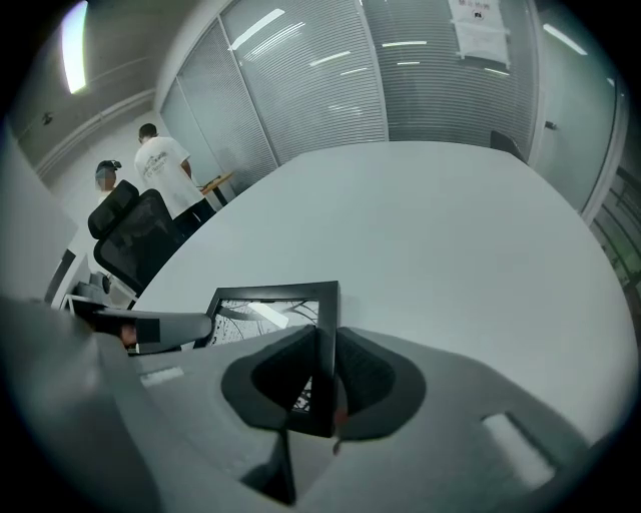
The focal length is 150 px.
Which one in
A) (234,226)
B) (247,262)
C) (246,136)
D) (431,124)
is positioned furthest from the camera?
(246,136)

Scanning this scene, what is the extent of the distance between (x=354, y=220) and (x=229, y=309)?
0.658 feet

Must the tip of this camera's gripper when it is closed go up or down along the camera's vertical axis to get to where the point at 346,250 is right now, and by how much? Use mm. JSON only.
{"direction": "up", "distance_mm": 53}

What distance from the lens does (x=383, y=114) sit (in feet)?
2.650

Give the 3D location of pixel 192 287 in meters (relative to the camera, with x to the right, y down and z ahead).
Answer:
(-0.233, 0.065, 0.219)

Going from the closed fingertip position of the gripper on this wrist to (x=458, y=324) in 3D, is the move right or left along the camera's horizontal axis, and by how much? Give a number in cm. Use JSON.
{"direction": "right", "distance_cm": 12.0}

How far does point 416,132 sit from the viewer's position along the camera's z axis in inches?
31.98

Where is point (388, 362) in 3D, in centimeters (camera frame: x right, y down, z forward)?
(3.3, 5.7, 6.5)

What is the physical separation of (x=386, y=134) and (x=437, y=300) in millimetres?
1244

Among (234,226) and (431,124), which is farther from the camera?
(431,124)

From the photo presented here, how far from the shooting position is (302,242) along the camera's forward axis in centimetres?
22.2

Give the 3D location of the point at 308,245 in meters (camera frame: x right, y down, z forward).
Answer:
(-0.020, -0.007, 0.214)

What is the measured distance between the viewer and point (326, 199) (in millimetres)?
295

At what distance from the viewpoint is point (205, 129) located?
1.415 meters

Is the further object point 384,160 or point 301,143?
point 301,143

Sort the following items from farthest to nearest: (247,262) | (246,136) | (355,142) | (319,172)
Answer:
1. (246,136)
2. (355,142)
3. (319,172)
4. (247,262)

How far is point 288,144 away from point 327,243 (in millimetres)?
1516

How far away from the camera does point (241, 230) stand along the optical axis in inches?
11.98

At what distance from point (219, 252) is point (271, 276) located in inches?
6.36

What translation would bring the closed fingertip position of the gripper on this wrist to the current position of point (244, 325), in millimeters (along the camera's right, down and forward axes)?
(-69, 19, 23)

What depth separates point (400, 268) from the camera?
0.150 meters

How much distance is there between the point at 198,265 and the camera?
0.262 metres

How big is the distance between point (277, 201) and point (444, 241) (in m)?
0.343

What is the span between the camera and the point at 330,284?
13.2cm

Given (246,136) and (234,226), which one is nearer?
(234,226)

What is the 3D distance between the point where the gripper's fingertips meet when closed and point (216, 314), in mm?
115

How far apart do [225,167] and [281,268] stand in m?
2.457
